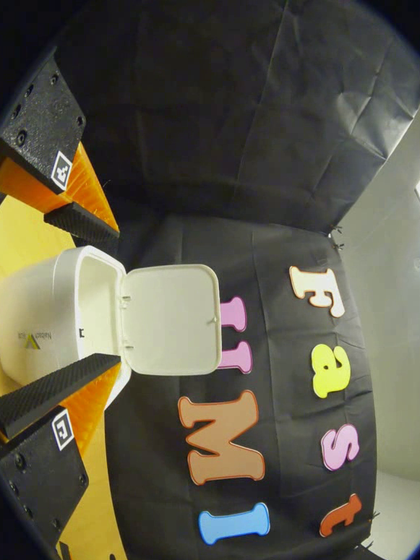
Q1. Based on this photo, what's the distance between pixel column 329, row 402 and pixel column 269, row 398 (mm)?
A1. 301 mm

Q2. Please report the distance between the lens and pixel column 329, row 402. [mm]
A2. 687 mm

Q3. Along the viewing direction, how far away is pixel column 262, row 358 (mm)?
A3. 769 mm

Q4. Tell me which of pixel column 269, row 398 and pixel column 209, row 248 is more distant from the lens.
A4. pixel column 209, row 248

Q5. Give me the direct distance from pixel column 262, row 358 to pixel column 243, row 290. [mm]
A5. 284 mm

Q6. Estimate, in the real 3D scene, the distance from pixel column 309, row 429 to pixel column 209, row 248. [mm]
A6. 882 mm

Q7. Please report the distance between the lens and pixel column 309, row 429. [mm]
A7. 635 mm

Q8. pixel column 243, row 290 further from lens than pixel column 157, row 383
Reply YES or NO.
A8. YES

